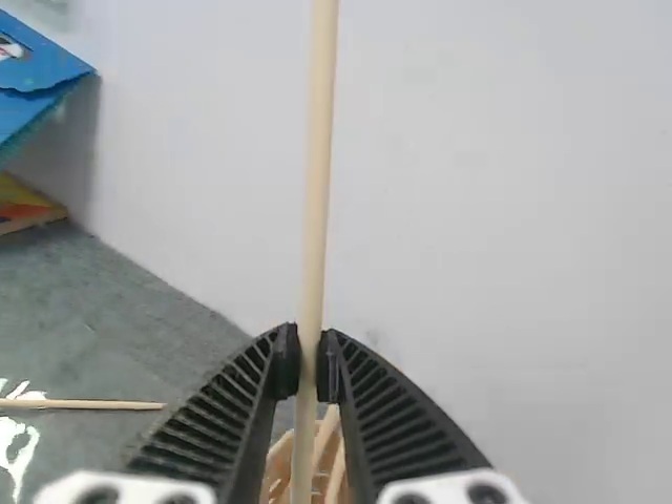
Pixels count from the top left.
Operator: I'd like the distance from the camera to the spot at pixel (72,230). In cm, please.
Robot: 55.8 centimetres
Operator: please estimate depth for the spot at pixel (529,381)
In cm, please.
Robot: 37.1 centimetres
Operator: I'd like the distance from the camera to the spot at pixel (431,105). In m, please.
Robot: 0.330 metres
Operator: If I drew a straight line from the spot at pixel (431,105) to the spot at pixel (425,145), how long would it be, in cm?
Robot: 2.7 centimetres
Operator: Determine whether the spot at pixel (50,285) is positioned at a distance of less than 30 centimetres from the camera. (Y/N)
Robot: N
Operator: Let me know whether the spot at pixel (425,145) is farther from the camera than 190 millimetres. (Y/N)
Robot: Y
